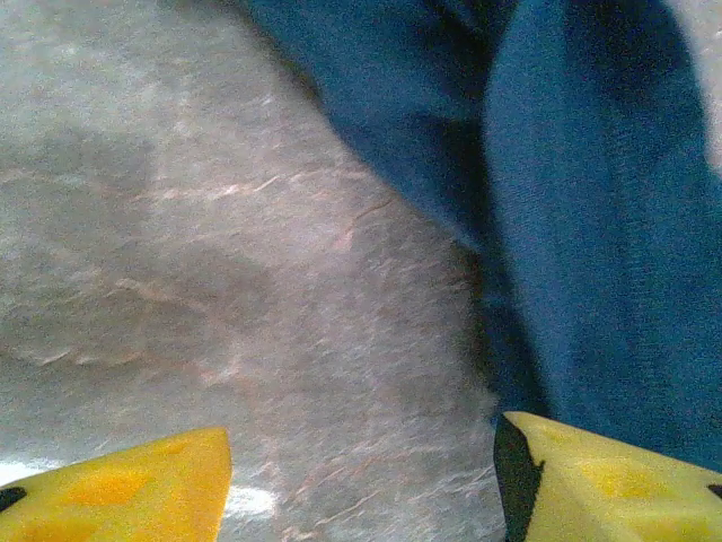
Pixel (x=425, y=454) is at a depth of 17.8 centimeters.
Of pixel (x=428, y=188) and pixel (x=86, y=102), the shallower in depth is pixel (x=86, y=102).
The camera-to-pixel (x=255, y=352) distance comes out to 13.3 centimeters.
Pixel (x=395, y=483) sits 17.3 centimeters from the camera.
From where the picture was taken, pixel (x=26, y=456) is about 10.8 centimeters away.
